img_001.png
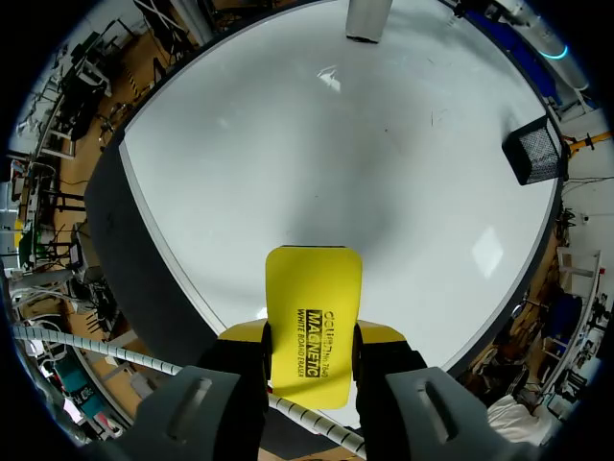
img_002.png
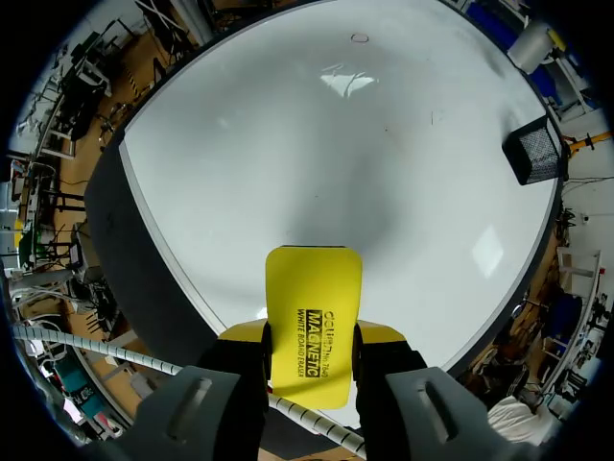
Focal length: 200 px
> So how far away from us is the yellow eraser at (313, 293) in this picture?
It's roughly 9.2 cm from the lens.
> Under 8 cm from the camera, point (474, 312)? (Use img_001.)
Nope
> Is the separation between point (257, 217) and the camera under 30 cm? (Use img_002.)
Yep
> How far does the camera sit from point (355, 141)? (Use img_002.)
The depth is 18.3 cm.
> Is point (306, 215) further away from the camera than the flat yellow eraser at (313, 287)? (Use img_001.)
Yep
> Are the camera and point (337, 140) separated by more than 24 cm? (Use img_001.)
Nope
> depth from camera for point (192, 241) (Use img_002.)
It's about 18.9 cm away.
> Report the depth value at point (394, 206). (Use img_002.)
Depth: 18.3 cm.
